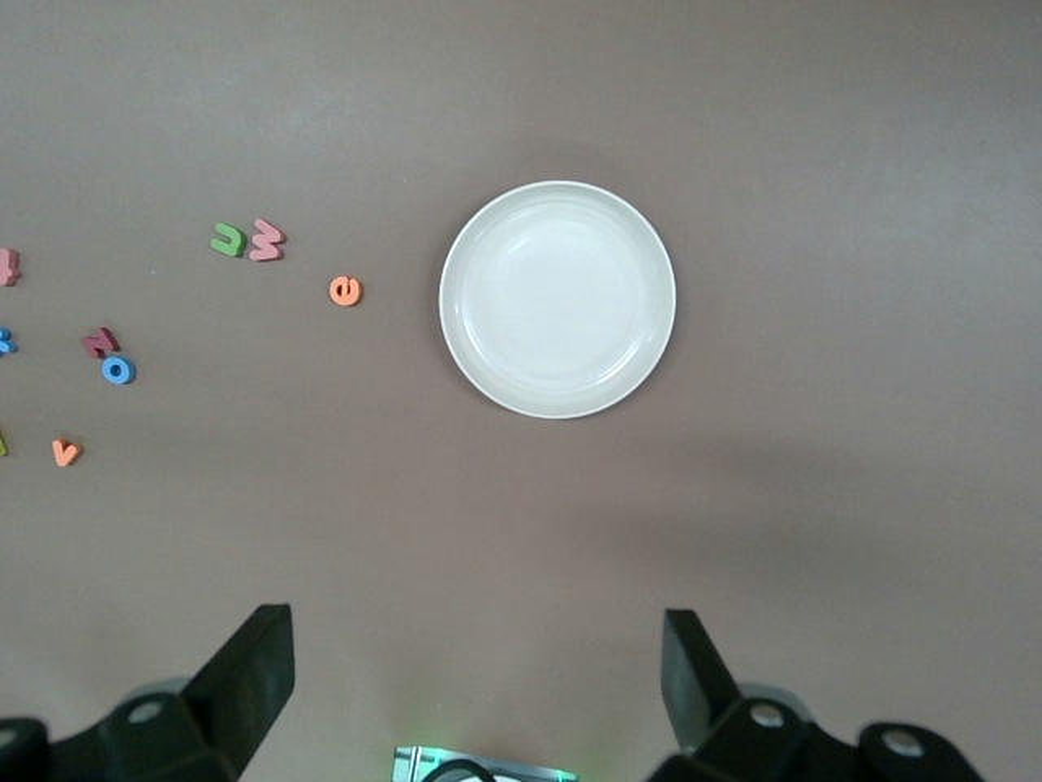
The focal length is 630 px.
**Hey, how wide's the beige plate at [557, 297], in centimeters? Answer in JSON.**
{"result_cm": 19.9}

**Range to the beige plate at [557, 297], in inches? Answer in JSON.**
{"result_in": 21.5}

